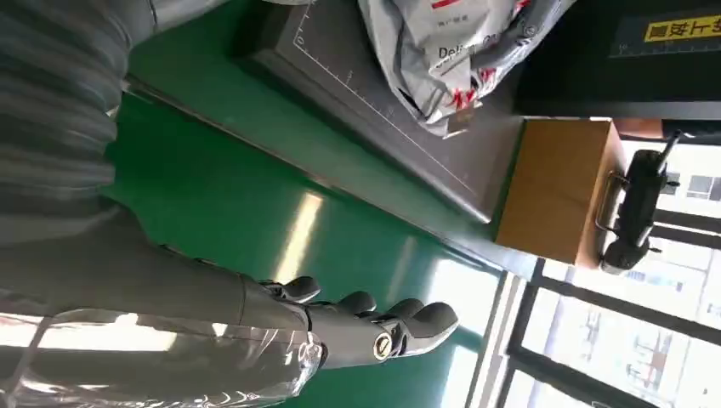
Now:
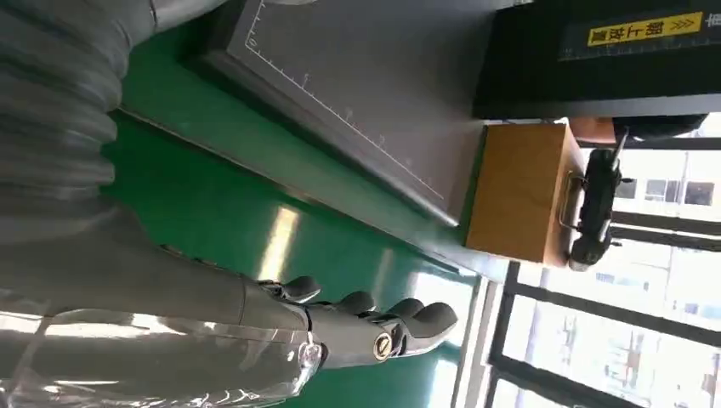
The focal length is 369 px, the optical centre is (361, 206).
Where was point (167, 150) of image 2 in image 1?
[213, 142]
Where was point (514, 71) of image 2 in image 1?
[561, 66]
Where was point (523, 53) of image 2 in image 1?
[571, 48]
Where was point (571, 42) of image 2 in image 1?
[627, 37]
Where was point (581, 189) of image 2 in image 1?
[622, 190]
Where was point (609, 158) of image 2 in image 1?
[655, 160]
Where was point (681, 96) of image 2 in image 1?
out of view
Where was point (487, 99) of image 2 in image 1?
[530, 94]
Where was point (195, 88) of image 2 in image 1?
[242, 84]
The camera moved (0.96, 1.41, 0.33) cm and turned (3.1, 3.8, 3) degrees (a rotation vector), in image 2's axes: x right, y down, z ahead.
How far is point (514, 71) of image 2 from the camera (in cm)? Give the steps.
Same point in image 1: (561, 66)
Lens distortion: small
Corrected for the turn = (561, 66) rotated by (-3.1, -3.8, -3) degrees = (520, 83)
Shift in y = 83 − 71 = 12 px
Pixels from centre = 83 − 206 = -123 px
Depth = (focal length × move down − pixels from centre × move ahead) / shift = (369 × 1.41 − (-123) × 0.33) / 12 = (520.29 − (-40.59)) / 12 = 560.88 / 12 = 46.7 cm
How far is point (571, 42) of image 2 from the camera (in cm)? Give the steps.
Same point in image 1: (627, 37)
Lens distortion: small
Corrected for the turn = (627, 37) rotated by (-3.1, -3.8, -3) degrees = (578, 55)
Shift in y = 55 − 42 = 13 px
Pixels from centre = 55 − 206 = -151 px
Depth = (focal length × move down − pixels from centre × move ahead) / shift = (369 × 1.41 − (-151) × 0.33) / 13 = (520.29 − (-49.83)) / 13 = 570.12 / 13 = 43.9 cm
